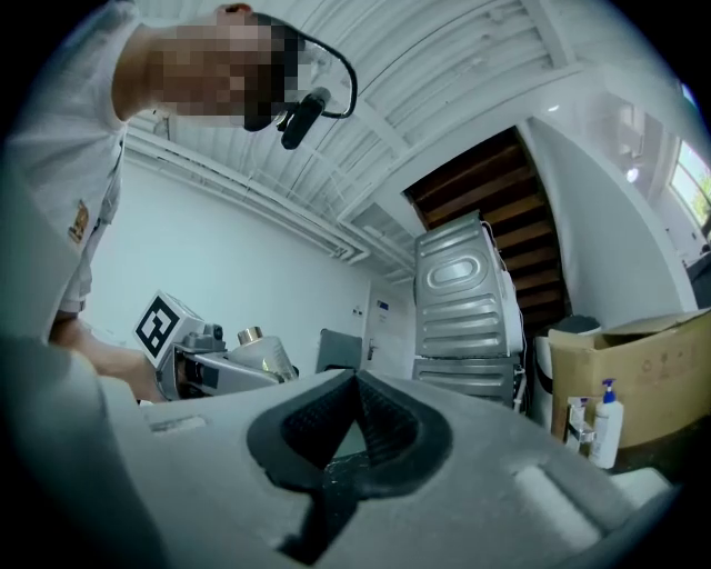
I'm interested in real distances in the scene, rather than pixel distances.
**Question:** How far is it from the spot at pixel (447,399) over to the spot at pixel (482,312)?
**Answer:** 840 mm

**Question:** How far is it from the spot at pixel (333,178) over to the bottle at (253,355)?
**Answer:** 2024 mm

**Question:** How far is it from the spot at pixel (224,308) over to the spot at pixel (306,328)?
**Answer:** 955 mm

**Question:** How far is it from the spot at pixel (419,341) over to the spot at pixel (253,308)?
**Answer:** 1692 mm

**Question:** What's the distance from my viewpoint to the spot at pixel (333,178)?
**Answer:** 1723 mm

**Question:** Report the depth value at the bottle at (253,355).
**Answer:** 150 mm

**Question:** How far away from the viewer does the spot at pixel (224,308) sit?
**Answer:** 1489 mm

